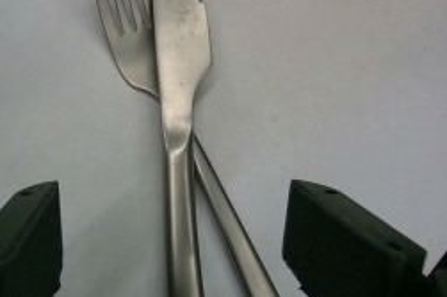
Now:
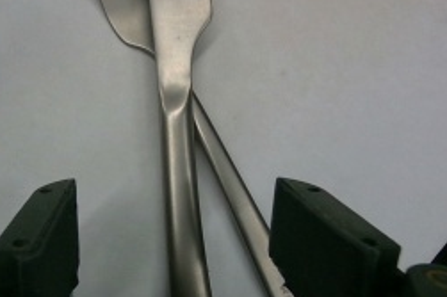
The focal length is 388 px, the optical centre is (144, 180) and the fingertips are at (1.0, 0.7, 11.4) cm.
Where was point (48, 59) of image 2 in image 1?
[59, 98]
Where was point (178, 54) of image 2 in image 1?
[181, 98]
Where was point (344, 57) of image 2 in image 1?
[330, 105]
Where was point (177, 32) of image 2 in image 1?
[180, 79]
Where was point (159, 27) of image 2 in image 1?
[164, 73]
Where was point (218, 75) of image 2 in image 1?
[215, 118]
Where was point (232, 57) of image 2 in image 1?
[229, 103]
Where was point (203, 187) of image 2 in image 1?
[202, 222]
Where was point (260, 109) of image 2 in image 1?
[255, 151]
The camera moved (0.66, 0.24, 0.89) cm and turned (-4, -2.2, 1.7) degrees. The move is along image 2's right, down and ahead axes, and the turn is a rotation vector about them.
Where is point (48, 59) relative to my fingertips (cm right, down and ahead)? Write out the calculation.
In image 1: (59, 98)
Lens distortion: small
Without the rotation = (59, 98) rotated by (4, 2.2, -1.7) degrees = (70, 72)
Disparity in x = 70 - 48 = 22 px
Pixels from centre = 70 - 144 = -74 px
Depth = (focal length * move right - pixels from centre * move ahead) / disparity = (388 * 0.66 - (-74) * 0.89) / 22 = (256.08 - (-65.86)) / 22 = 321.94 / 22 = 14.6 cm
Right of the camera = (x - centre x) * depth / focal length = (48 - 144) * 14.6 / 388 = -3.6 cm
Down from the camera = (y - centre y) * depth / focal length = (59 - 180) * 14.6 / 388 = -4.6 cm
From the fingertips = (right, down, depth) - fingertips = (-3.6, -4.6, 14.6) - (1.0, 0.7, 11.4) = (-4.6, -5.3, 3.2) cm
Between the fingers? no
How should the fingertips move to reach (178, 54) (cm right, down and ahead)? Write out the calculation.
In image 1: (181, 98)
Lens distortion: small
Without the rotation = (181, 98) rotated by (4, 2.2, -1.7) degrees = (194, 67)
Disparity in x = 194 - 178 = 16 px
Pixels from centre = 194 - 144 = 50 px
Depth = (focal length * move right - pixels from centre * move ahead) / disparity = (388 * 0.66 - 50 * 0.89) / 16 = (256.08 - 44.5) / 16 = 211.58 / 16 = 13.2 cm
Right of the camera = (x - centre x) * depth / focal length = (178 - 144) * 13.2 / 388 = 1.2 cm
Down from the camera = (y - centre y) * depth / focal length = (54 - 180) * 13.2 / 388 = -4.3 cm
From the fingertips = (right, down, depth) - fingertips = (1.2, -4.3, 13.2) - (1.0, 0.7, 11.4) = (0.2, -5.0, 1.8) cm
Between the fingers? no
